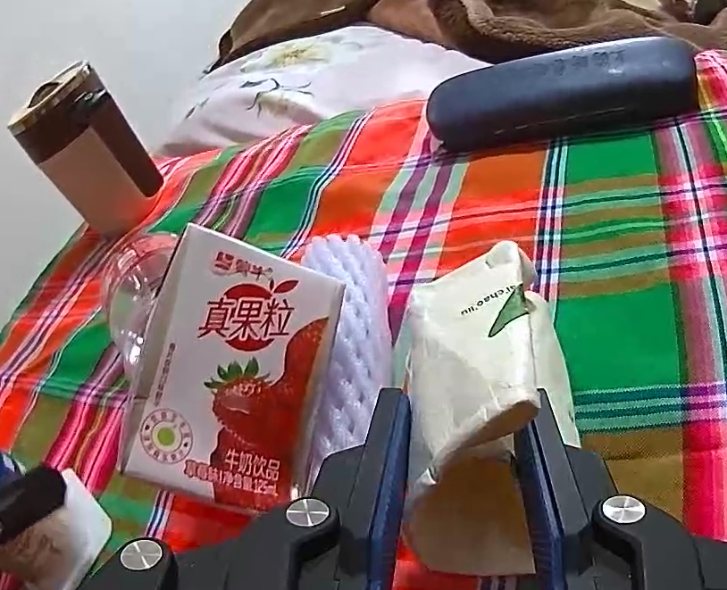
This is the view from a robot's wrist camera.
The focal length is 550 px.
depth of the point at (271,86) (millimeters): 638
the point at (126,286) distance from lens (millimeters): 221
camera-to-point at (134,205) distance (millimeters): 417
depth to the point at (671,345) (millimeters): 150
